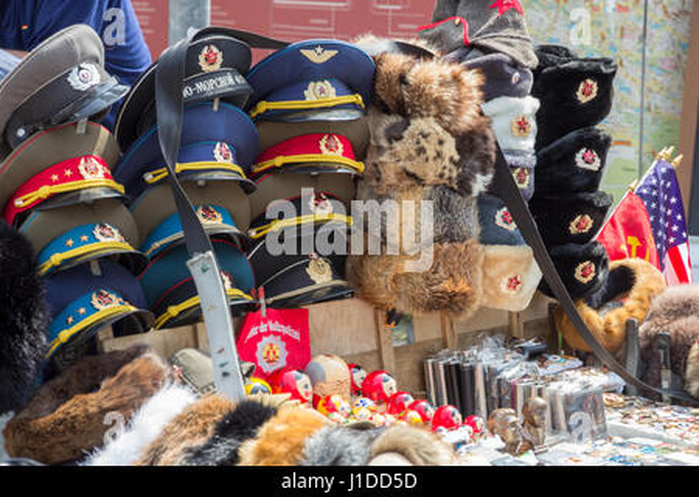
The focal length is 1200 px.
The black fur hat with badge at (570, 92) lies at roughly 7.3 feet from the camera.
Of the american flag at (667, 221) and the red matryoshka doll at (292, 384), the one sitting further away is the american flag.
The direct distance between the american flag at (667, 221) and the spot at (174, 73) works out to 4.5 feet.
A string stretched from the red matryoshka doll at (292, 384) to the black fur hat with badge at (570, 92) would measure 2.6 feet.
Measured from the camera, the closer of the spot at (174, 73) and the spot at (572, 235) is the spot at (174, 73).
The spot at (359, 24) sits 10.8 feet from the camera.
The distance between the lens and the spot at (182, 424) is 5.2 feet.
